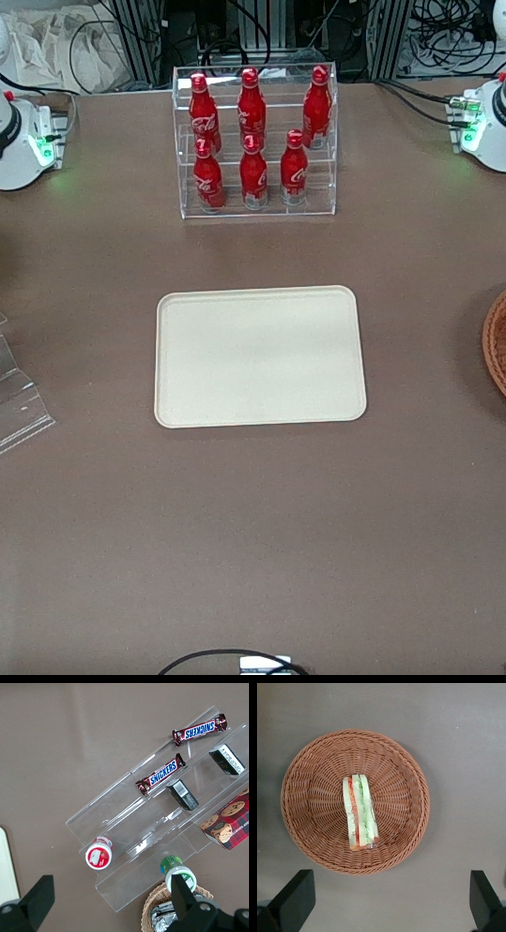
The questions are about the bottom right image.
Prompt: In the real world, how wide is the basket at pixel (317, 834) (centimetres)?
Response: roughly 29.6 centimetres

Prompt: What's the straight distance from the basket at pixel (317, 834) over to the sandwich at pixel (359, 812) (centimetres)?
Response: About 14.5 centimetres, straight-line.

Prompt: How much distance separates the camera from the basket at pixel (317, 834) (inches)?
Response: Looks like 22.5 inches.

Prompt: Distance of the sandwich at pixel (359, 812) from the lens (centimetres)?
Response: About 49.0 centimetres from the camera.

